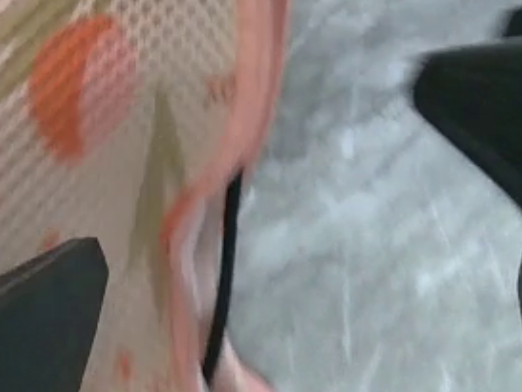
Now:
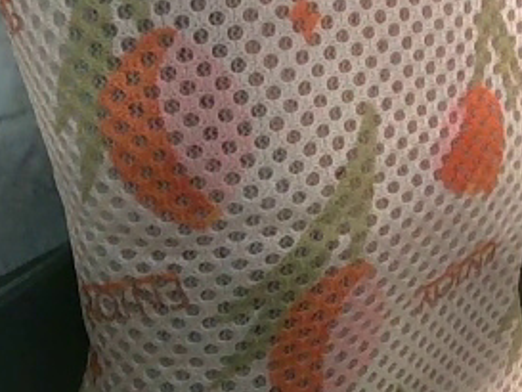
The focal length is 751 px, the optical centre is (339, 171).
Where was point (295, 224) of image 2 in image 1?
out of view
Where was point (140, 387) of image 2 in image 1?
out of view
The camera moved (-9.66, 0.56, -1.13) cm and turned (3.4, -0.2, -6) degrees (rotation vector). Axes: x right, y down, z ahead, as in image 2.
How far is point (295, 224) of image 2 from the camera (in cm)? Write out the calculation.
Match in image 1: out of view, so can't triangulate
Estimated depth ~ 11.8 cm
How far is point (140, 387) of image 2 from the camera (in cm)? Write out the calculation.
Match in image 1: out of view, so can't triangulate
Estimated depth ~ 11.8 cm
